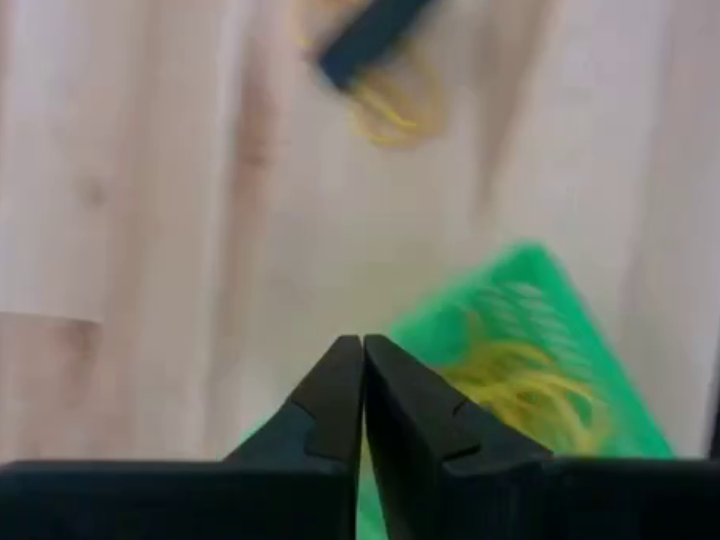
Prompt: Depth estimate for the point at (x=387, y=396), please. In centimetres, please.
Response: 8.0 cm.

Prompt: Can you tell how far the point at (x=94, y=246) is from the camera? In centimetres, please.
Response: 18.9 cm.

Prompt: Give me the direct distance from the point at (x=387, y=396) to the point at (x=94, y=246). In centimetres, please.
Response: 15.6 cm.

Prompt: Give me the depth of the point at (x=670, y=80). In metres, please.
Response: 0.227 m.

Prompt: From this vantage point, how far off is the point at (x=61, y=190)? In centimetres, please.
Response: 18.6 cm.

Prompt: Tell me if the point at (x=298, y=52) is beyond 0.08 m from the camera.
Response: Yep.

